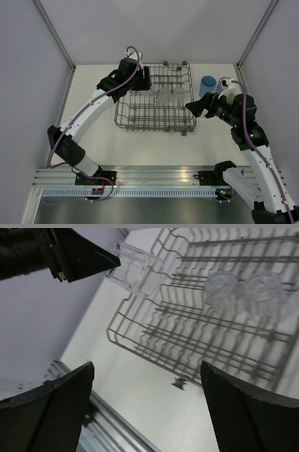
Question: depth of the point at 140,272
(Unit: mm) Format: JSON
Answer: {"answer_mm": 314}

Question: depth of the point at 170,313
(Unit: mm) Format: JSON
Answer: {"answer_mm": 553}

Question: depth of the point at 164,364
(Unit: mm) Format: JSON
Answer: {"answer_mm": 499}

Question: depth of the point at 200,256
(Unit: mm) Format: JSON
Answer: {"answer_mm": 569}

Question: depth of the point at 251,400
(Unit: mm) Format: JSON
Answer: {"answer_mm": 76}

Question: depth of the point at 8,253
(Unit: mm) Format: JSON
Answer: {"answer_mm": 232}

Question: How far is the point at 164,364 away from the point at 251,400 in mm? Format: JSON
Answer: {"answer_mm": 425}

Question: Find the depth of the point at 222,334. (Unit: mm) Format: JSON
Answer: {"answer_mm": 441}

